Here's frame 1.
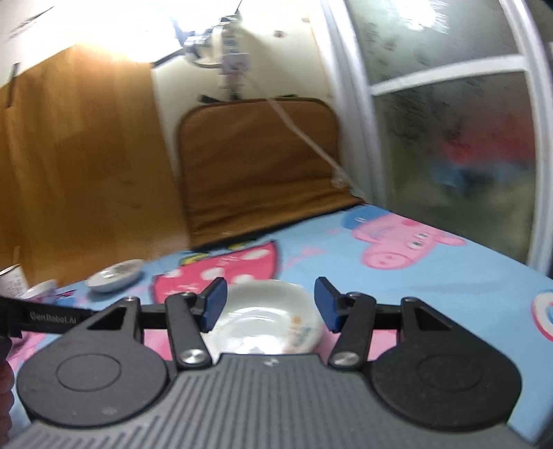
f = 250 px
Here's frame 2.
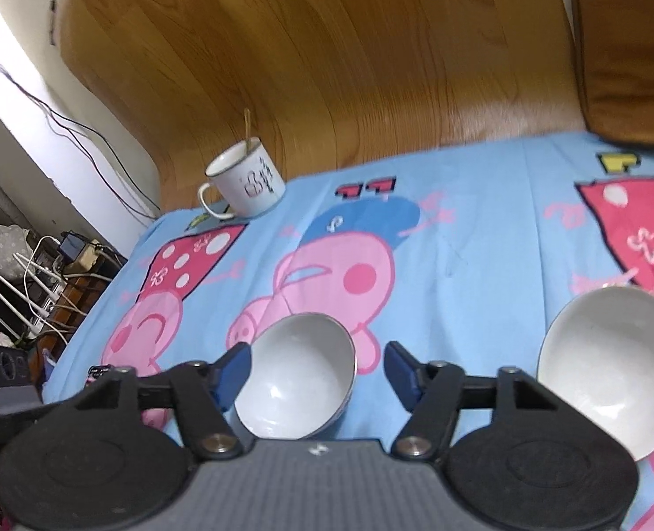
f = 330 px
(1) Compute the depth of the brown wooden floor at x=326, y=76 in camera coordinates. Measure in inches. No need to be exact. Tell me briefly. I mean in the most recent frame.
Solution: Around 16in.
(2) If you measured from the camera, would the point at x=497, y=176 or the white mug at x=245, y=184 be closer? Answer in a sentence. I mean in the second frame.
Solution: The point at x=497, y=176 sits closer.
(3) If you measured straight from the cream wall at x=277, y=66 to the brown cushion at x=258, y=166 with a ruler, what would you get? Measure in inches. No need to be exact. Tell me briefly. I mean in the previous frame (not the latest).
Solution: ~10in
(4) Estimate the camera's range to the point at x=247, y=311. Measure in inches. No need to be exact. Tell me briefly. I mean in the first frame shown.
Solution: 8in or so.
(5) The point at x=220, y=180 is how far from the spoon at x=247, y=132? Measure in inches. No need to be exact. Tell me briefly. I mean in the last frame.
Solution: Best guess: 4in.
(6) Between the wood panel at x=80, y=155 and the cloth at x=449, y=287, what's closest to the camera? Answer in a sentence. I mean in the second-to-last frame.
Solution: I'd say the cloth.
